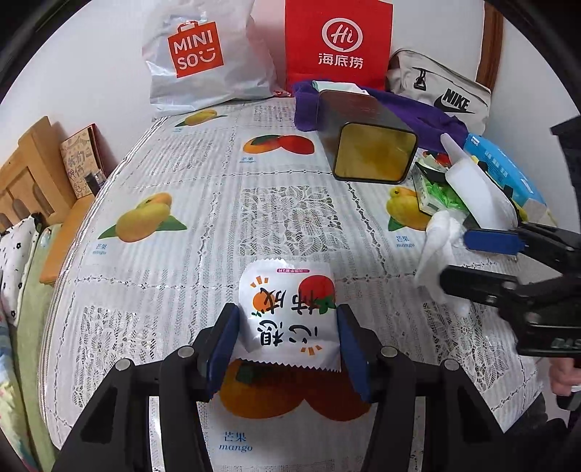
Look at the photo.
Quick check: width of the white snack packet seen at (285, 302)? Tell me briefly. Looks like 51 mm.
